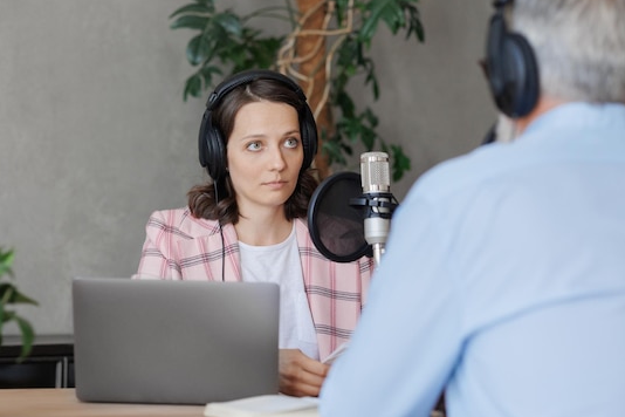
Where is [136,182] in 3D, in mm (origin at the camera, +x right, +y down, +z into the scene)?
(-665, -99, 4235)

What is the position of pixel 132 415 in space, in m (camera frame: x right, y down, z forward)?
(-0.30, 0.35, 1.89)

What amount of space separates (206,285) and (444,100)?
2.98 m

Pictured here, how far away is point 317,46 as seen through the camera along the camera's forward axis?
4209 mm

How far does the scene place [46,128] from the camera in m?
4.11

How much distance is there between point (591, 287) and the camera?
54.7 inches

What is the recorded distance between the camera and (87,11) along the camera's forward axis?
4.18 m

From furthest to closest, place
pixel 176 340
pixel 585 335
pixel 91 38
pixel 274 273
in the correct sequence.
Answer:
pixel 91 38 → pixel 274 273 → pixel 176 340 → pixel 585 335

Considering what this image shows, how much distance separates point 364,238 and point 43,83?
232 centimetres

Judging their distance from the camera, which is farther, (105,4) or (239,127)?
(105,4)

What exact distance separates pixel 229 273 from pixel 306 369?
55 centimetres

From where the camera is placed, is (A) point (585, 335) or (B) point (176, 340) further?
(B) point (176, 340)

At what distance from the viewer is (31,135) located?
4088 mm

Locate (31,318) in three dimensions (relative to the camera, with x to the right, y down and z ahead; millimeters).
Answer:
(-1025, 399, 4091)

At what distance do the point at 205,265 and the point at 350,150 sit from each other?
1591 mm

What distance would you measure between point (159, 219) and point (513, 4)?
58.0 inches

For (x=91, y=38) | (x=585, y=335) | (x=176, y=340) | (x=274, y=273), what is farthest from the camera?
(x=91, y=38)

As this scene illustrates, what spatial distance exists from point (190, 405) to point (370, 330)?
0.65 m

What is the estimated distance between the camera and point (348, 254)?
2.17 meters

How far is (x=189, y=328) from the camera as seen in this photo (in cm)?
200

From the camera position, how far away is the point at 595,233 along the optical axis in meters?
1.40

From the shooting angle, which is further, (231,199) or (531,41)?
(231,199)

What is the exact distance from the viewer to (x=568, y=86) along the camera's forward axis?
4.82 ft
